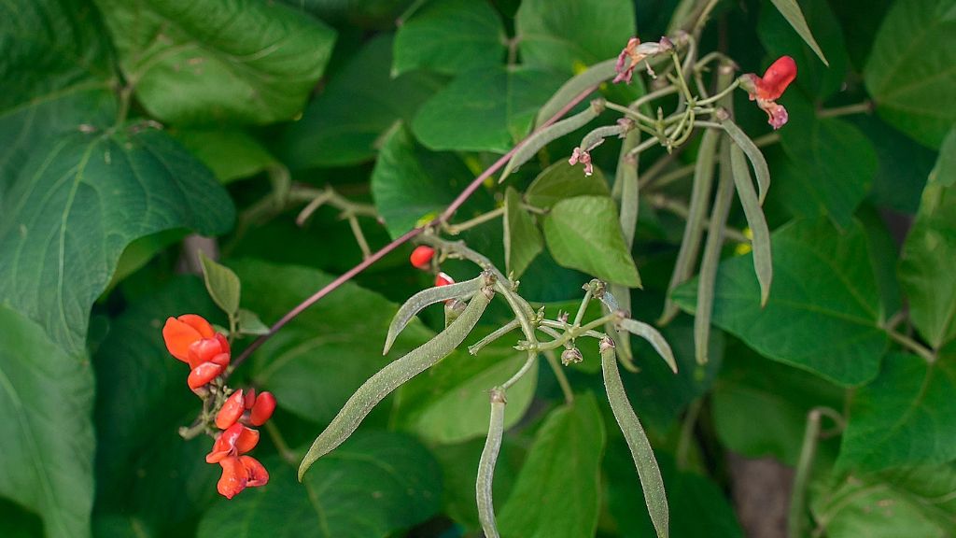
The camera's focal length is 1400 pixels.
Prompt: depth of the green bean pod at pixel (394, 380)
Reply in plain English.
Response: 435 millimeters, roughly.

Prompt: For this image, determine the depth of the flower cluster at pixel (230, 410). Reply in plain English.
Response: Roughly 492 millimeters from the viewpoint.

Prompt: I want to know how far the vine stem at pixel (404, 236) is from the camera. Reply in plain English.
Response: It's 557 millimeters away.

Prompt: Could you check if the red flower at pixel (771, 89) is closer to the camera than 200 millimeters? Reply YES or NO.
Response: NO

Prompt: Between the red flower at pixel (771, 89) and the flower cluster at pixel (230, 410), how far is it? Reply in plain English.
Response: Roughly 221 millimeters in a straight line.

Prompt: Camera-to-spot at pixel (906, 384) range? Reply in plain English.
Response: Its depth is about 623 millimeters.

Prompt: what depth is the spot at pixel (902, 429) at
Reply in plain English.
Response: Somewhere near 602 millimeters.

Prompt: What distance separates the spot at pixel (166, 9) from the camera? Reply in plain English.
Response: The spot at pixel (166, 9) sits about 641 millimeters away.

